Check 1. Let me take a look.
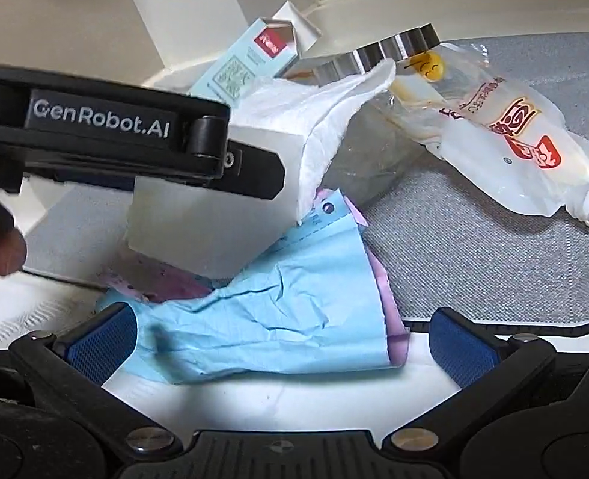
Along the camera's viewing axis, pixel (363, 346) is fourteen centimetres out.
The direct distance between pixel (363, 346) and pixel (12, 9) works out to forty-six centimetres.
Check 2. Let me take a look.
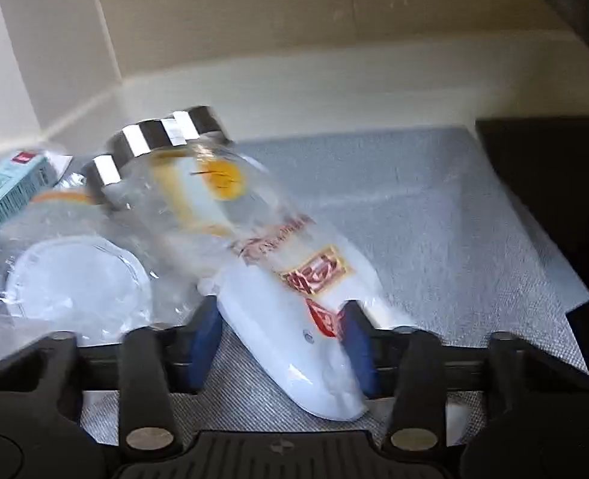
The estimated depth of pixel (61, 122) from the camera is thirty-eight centimetres.
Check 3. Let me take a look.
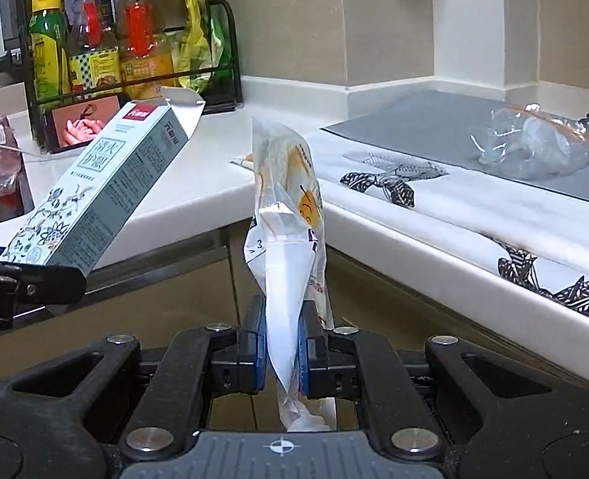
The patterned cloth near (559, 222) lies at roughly thirty-two centimetres from the camera.
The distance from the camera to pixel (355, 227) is thirty-eight centimetres.
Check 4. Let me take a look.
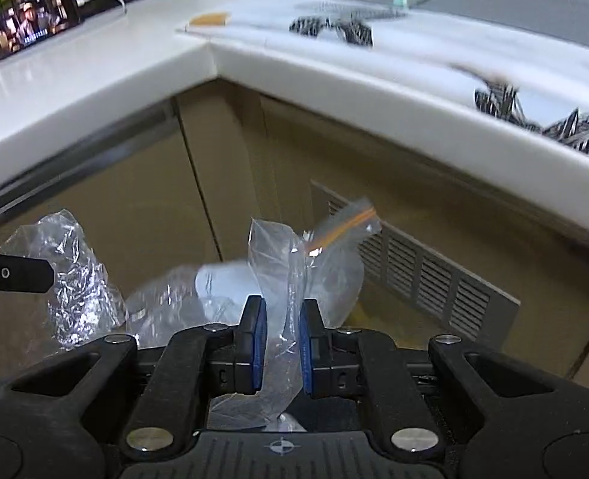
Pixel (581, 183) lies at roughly nineteen centimetres from the camera.
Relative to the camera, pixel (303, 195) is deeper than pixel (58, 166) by ten centimetres.
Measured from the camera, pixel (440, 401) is eight centimetres away.
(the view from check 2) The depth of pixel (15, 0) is thirty-one centimetres.
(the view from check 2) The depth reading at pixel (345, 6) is thirty-eight centimetres.
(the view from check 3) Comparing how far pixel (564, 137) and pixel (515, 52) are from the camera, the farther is pixel (515, 52).
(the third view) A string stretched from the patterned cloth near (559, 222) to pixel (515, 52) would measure forty-nine centimetres.
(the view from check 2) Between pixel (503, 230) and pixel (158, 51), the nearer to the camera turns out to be pixel (503, 230).
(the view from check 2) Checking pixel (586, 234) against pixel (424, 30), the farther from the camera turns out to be pixel (424, 30).
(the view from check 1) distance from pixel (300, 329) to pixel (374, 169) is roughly twelve centimetres
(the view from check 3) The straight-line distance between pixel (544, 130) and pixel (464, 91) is thirty-two centimetres.
